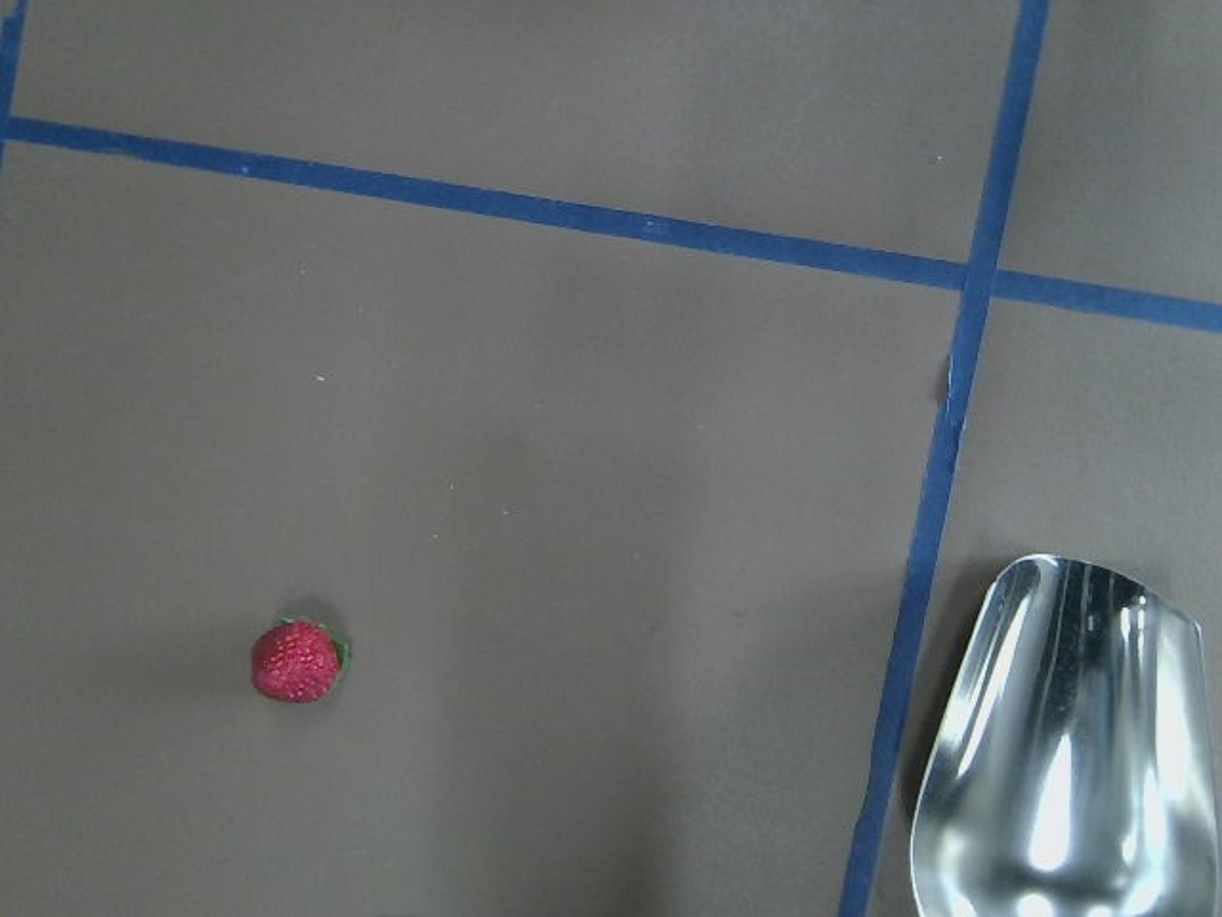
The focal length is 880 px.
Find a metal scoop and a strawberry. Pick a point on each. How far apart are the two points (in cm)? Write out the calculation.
Metal scoop: pixel (1066, 791), depth ≈ 30.2 cm
Strawberry: pixel (298, 660), depth ≈ 32.5 cm
Gap across the image ≈ 27.4 cm
Depth gap = 32.5 - 30.2 = 2.3 cm
Distance = sqrt(gap across the image^2 + depth gap^2) = sqrt(27.4^2 + 2.3^2) = 27.5 cm
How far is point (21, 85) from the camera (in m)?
0.36
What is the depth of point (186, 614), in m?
0.36
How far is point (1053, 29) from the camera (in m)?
0.31
